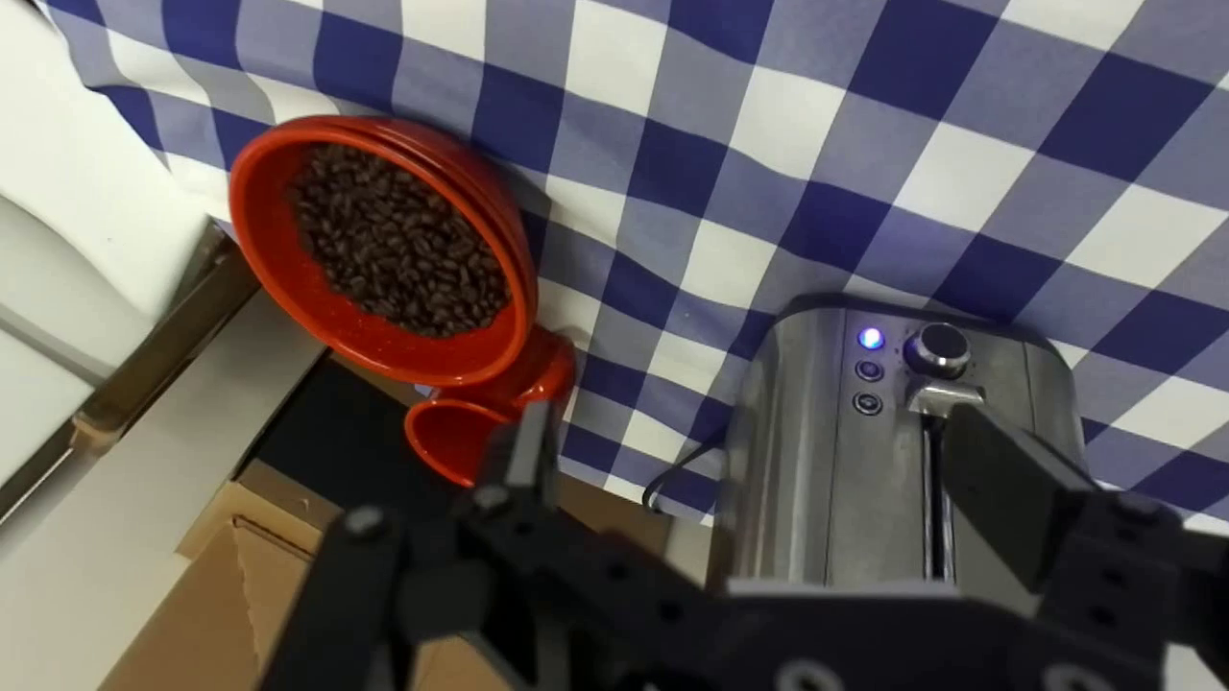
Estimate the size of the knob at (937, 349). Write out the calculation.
Actual size ≈ 2.5 cm
Edges: (937, 323), (937, 377)
Apparent size = 377 - 323 = 54 px
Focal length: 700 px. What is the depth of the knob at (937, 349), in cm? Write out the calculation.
Distance = focal length × actual size / apparent size = 700 × 2.5 / 54 = 32.4 cm
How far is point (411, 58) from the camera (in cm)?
33.0
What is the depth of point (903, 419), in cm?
30.6
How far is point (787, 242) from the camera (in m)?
0.351
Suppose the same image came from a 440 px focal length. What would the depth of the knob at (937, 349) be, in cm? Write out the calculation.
Distance = focal length × actual size / apparent size = 440 × 2.5 / 54 = 20.4 cm
